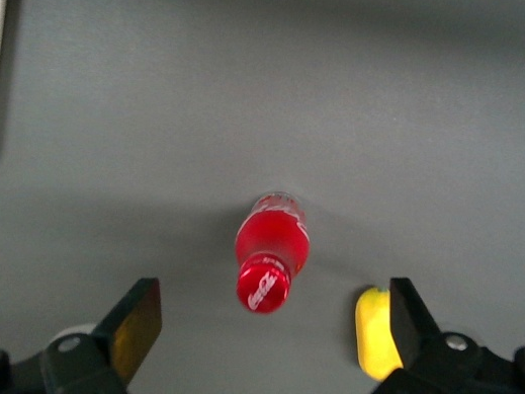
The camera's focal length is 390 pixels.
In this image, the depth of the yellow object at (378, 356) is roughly thirty-four centimetres.
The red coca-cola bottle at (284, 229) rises eighteen centimetres from the table.
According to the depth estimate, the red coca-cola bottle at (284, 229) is twenty-five centimetres from the camera.
